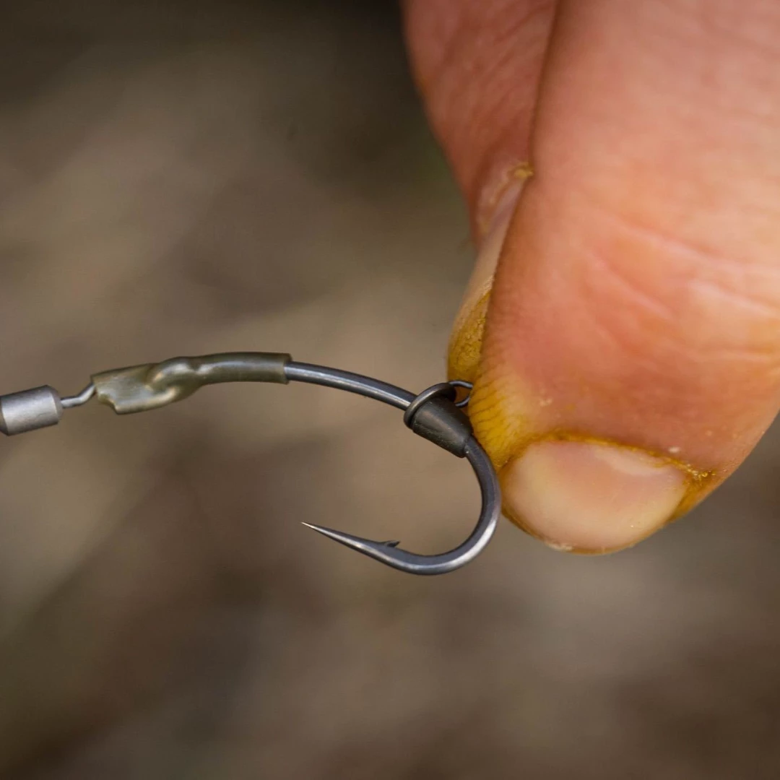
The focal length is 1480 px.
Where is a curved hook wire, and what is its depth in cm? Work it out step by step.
Pixel: (468, 452)
Edge pixels: (335, 368), (465, 565)
Apparent span = sqrt((465 - 335)^2 + (565 - 368)^2) = 236 px
Actual span: about 1.4 cm
Distance = focal length * actual span / apparent span = 1480 * 1.4 / 236 = 8.8 cm
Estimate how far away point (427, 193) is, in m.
0.13
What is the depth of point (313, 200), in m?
0.12
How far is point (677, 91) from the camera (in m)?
0.08
